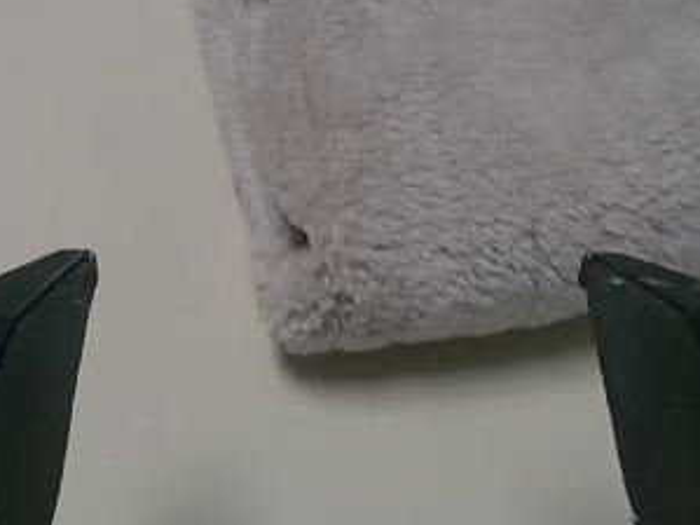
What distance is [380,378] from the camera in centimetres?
19.3

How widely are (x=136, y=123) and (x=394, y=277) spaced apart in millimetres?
83

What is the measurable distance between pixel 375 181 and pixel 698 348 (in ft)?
0.289

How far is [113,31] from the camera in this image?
0.756 ft

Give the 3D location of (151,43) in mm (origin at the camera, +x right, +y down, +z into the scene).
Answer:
(-51, -56, 231)

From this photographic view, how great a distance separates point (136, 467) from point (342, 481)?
0.129 ft

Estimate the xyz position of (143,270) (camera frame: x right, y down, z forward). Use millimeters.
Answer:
(-44, 2, 195)

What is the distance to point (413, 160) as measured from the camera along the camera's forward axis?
17.9cm

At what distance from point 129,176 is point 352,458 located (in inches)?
3.16

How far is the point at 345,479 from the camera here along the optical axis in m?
0.180

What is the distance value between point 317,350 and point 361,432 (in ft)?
0.070

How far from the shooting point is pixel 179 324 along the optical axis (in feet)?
0.622

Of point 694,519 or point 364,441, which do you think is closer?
point 694,519

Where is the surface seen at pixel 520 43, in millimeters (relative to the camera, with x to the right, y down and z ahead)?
(35, -46, 195)

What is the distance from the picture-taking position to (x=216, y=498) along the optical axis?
0.172 meters

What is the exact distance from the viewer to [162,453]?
174mm

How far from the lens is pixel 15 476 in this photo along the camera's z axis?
3.61 inches

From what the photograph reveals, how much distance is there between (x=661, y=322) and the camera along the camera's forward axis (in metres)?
0.104

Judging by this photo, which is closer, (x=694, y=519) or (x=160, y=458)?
(x=694, y=519)

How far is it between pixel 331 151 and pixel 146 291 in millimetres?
50
